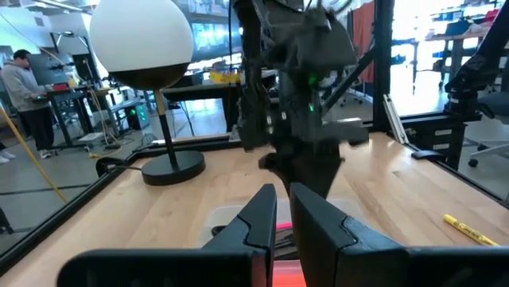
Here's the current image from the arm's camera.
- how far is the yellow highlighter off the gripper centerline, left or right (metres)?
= 0.267 to the right
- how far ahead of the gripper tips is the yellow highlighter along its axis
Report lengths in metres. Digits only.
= 0.175
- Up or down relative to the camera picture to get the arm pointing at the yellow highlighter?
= down
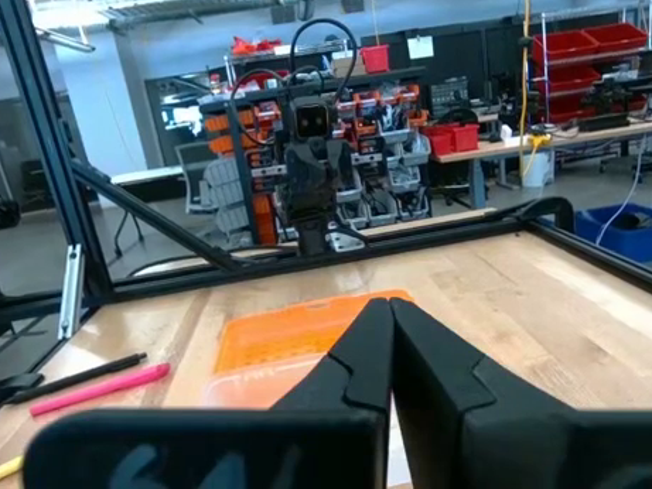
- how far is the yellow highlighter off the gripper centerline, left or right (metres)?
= 0.287 to the left
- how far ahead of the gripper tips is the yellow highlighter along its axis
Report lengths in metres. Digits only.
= 0.188
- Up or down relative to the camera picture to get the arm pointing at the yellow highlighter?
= down
